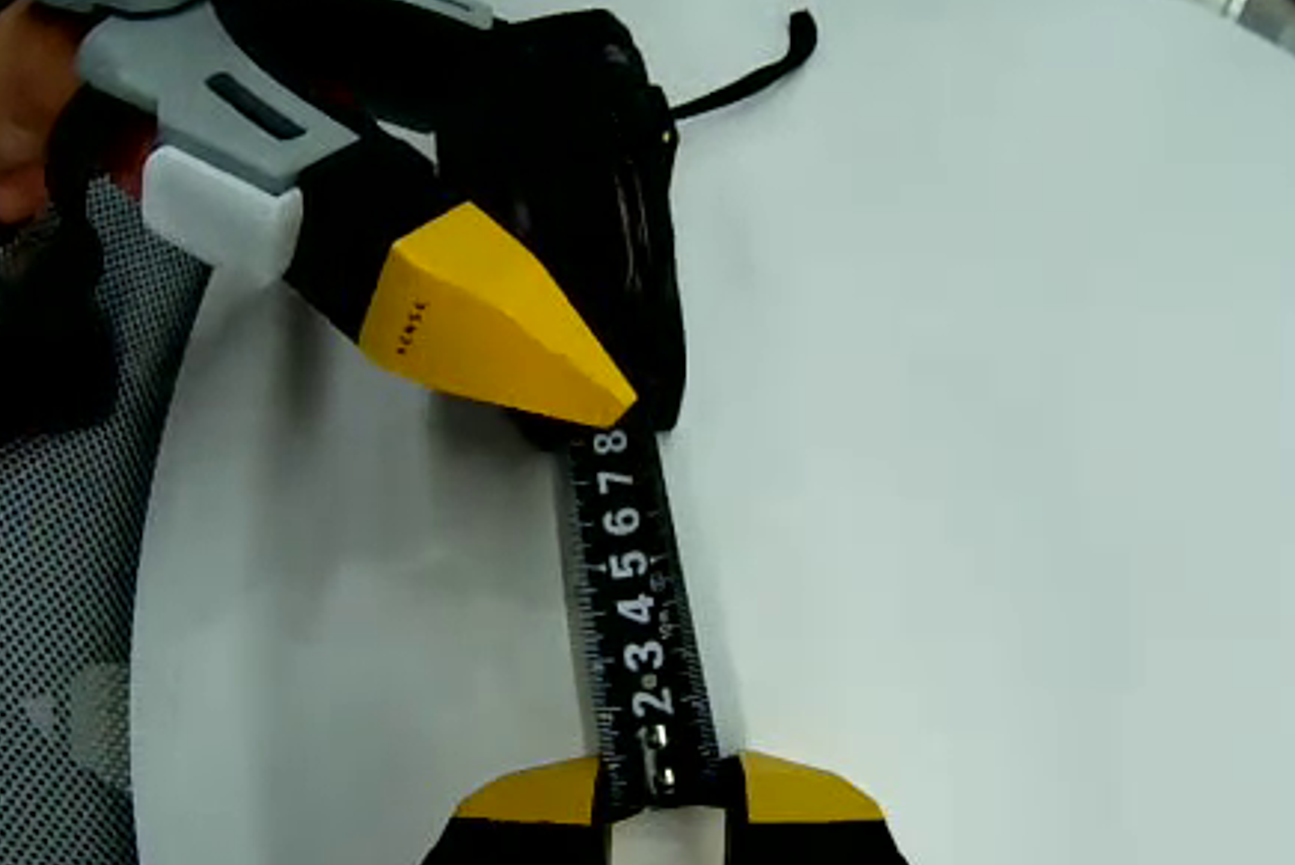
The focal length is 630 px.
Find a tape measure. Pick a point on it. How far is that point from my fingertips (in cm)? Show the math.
Where the fingertips would meet: pixel (688, 730), depth ≈ 12.5 cm
Tape measure: pixel (646, 685), depth ≈ 11.0 cm
Ahead = object depth - fingertip depth = 11.0 - 12.5 = -1.5 cm
Right of the fingertips ≈ -0.8 cm
Down from the fingertips ≈ -1.7 cm
Straight-line distance = sqrt(ahead^2 + right^2 + down^2) = sqrt((-1.5)^2 + (-0.8)^2 + (-1.7)^2) = 2.4 cm
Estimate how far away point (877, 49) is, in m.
0.254
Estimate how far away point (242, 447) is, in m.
0.175
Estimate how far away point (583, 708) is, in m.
0.136
